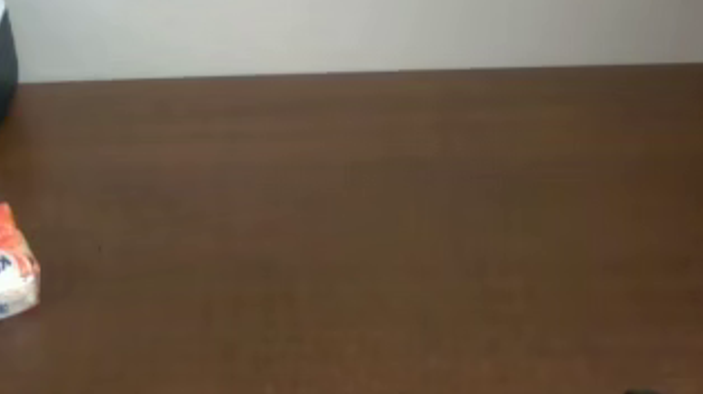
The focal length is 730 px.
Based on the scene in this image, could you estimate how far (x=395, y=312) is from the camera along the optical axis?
1.220 ft

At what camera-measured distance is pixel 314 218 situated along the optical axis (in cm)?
43.9

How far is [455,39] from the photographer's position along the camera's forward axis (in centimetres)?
62.4

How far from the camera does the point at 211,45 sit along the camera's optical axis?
604 millimetres

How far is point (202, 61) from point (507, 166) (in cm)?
27.2

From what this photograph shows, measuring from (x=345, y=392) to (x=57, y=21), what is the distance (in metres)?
0.421

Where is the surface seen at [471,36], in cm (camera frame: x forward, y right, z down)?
(62.5, 9.8, -13.5)

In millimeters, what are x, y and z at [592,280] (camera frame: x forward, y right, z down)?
(397, 122, 43)

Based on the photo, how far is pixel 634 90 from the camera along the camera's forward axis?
1.977 feet

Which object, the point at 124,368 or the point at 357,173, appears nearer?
the point at 124,368

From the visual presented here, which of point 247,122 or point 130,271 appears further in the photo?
point 247,122

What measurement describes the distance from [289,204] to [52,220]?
0.481 ft

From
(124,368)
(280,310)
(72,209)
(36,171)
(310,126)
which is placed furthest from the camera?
(310,126)

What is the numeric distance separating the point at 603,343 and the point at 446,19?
337 mm

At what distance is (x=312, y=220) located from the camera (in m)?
0.437

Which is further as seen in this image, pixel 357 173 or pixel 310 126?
pixel 310 126

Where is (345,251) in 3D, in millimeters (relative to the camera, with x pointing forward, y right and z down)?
(412, -4, 30)

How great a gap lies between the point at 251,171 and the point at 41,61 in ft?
0.820

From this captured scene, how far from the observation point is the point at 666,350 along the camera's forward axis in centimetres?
35.7

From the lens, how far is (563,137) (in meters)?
0.533

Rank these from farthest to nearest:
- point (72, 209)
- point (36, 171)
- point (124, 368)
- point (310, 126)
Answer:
point (310, 126), point (36, 171), point (72, 209), point (124, 368)

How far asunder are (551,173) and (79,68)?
0.392 metres

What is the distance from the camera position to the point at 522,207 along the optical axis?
1.494 ft
